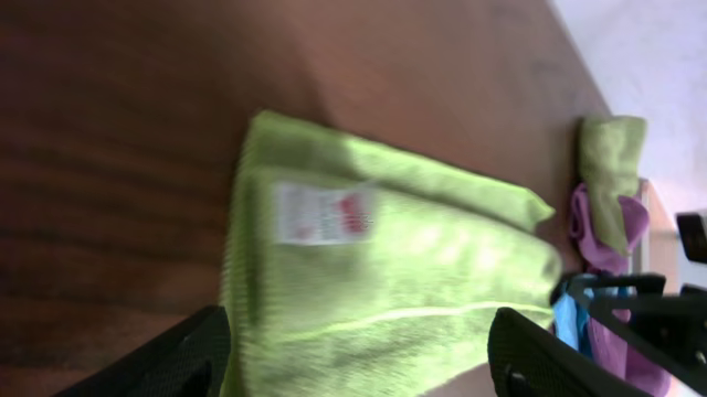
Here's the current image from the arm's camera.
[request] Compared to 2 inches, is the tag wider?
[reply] no
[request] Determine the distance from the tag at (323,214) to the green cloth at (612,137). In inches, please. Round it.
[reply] 20 inches
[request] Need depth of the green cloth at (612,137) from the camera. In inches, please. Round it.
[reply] 19 inches
